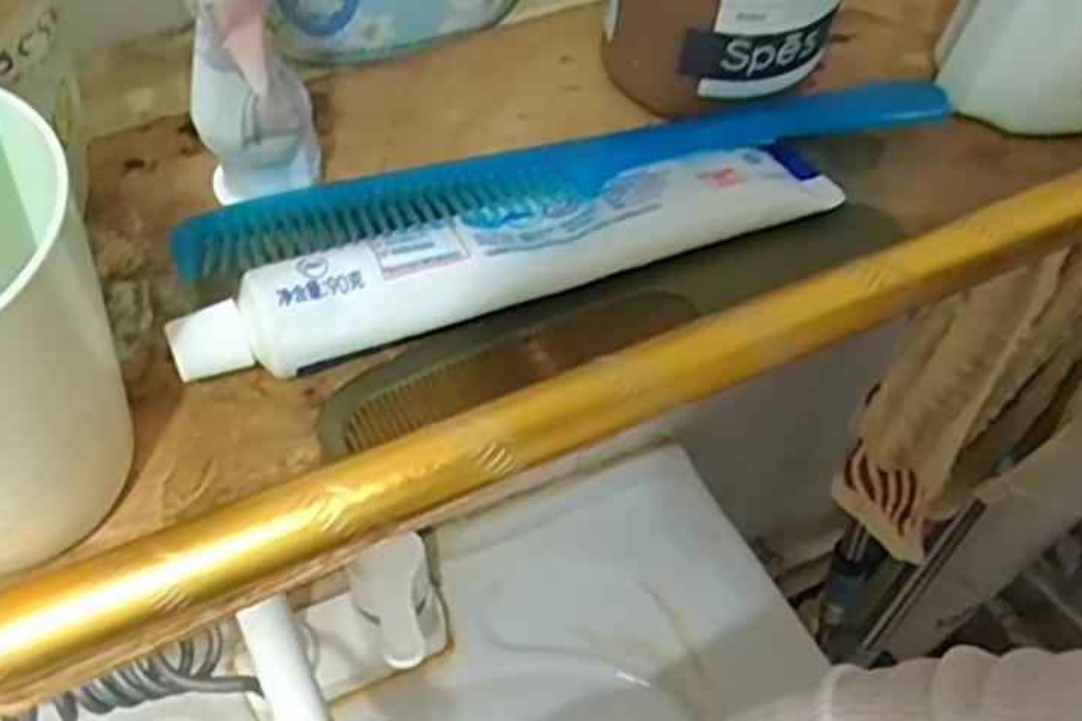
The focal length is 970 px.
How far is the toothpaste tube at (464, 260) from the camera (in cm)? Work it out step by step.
Opposite edges: (170, 353), (804, 158)
Actual size: about 16.7 cm
Apparent size = sqrt((804 - 170)^2 + (353 - 158)^2) = 663 px
Distance from the camera = focal length * actual size / apparent size = 970 * 16.7 / 663 = 24.4 cm
